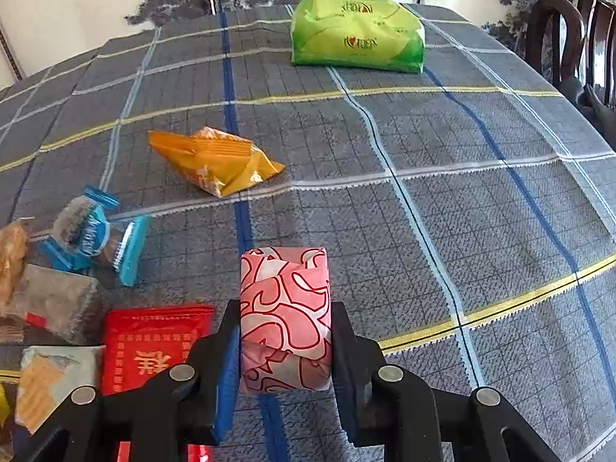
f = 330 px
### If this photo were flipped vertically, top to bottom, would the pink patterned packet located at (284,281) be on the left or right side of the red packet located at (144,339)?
right

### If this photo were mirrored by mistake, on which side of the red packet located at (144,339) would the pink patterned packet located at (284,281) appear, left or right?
left

